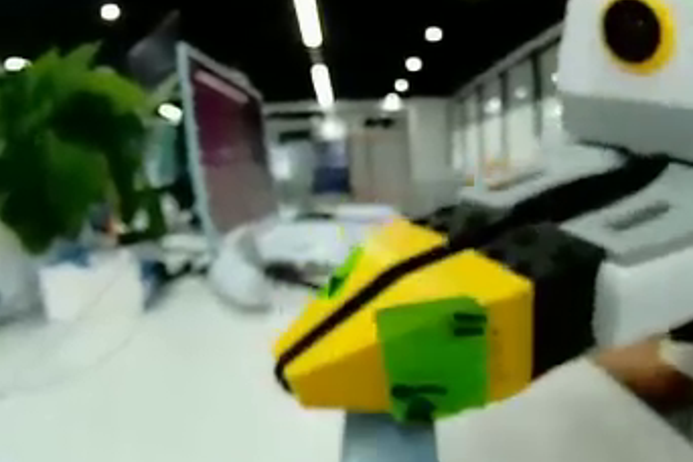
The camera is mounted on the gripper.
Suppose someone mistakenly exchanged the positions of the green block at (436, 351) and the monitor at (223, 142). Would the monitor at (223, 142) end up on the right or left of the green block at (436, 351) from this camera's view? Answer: right
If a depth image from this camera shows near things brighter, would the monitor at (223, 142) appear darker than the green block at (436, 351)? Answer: yes
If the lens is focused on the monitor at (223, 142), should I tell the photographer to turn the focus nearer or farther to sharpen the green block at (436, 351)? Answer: nearer
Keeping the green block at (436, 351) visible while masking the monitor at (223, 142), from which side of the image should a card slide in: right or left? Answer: left
